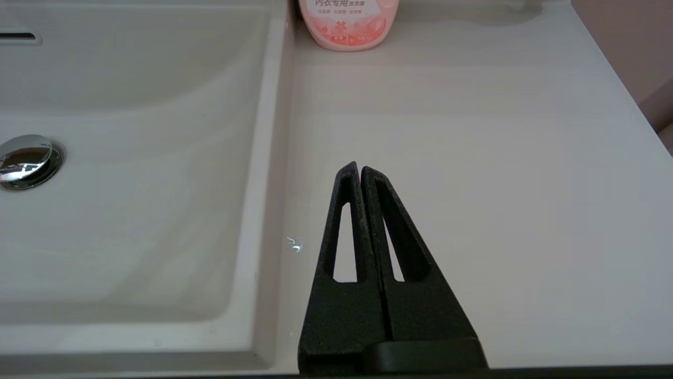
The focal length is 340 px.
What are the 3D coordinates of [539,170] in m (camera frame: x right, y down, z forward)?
(0.190, -0.020, 0.315)

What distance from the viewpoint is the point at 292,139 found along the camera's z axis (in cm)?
33.4

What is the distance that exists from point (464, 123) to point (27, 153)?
48.2 centimetres

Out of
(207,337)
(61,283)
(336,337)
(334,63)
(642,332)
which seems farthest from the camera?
(334,63)

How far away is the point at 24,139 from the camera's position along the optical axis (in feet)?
1.290

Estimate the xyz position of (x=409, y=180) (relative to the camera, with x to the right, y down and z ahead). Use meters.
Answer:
(0.066, -0.010, 0.310)

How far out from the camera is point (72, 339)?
17.7cm

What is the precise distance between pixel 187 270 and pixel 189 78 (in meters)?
0.227

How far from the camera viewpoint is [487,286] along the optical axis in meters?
0.262

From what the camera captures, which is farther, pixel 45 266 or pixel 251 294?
pixel 45 266

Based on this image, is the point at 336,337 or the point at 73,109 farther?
the point at 73,109

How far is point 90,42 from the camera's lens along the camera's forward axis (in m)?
0.365

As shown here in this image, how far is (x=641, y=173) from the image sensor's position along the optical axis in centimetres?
31.1

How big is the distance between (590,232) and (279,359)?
27.3cm

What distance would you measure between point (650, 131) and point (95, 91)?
612mm

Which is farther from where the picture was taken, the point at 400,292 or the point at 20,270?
the point at 20,270

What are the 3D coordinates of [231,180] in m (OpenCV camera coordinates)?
(-0.102, -0.011, 0.323)

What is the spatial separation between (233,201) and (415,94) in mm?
219

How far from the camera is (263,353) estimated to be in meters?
0.200

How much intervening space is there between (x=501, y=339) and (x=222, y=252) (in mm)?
233

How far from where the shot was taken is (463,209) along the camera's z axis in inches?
11.63

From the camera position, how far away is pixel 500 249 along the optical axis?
277 mm

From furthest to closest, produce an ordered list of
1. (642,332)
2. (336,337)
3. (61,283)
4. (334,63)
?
(334,63) > (61,283) > (642,332) > (336,337)
